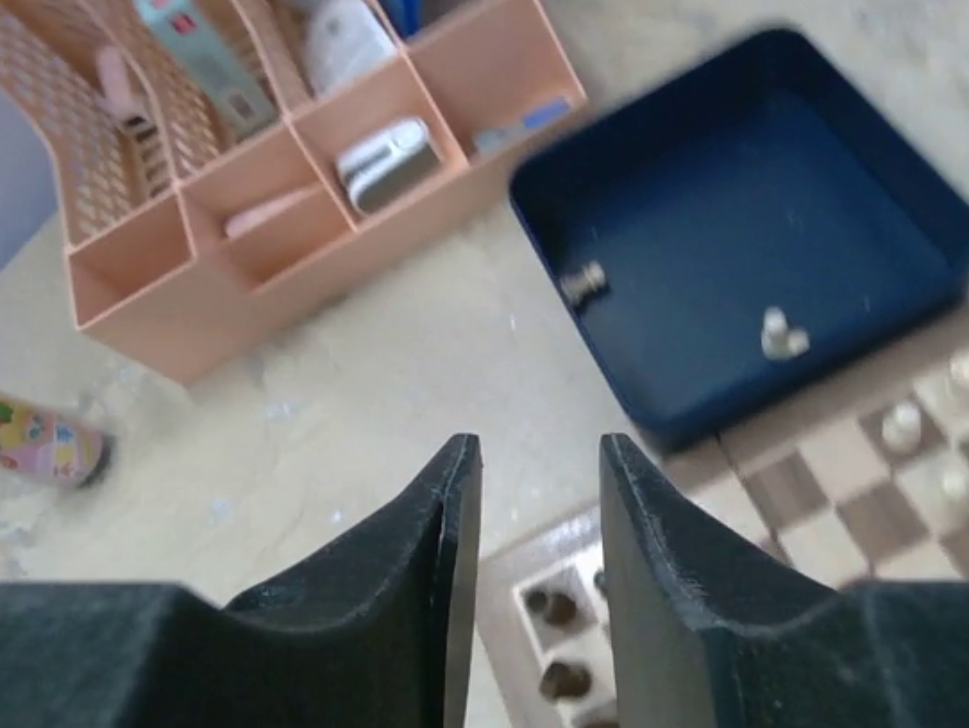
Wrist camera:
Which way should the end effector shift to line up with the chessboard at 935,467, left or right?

right

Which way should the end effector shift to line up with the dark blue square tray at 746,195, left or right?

right

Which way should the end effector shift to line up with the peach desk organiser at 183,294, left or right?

left

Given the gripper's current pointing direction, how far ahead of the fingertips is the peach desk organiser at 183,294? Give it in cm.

approximately 23.6 cm

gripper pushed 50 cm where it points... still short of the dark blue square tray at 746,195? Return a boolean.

false

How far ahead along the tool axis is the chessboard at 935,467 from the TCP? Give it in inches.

approximately 3.8 in

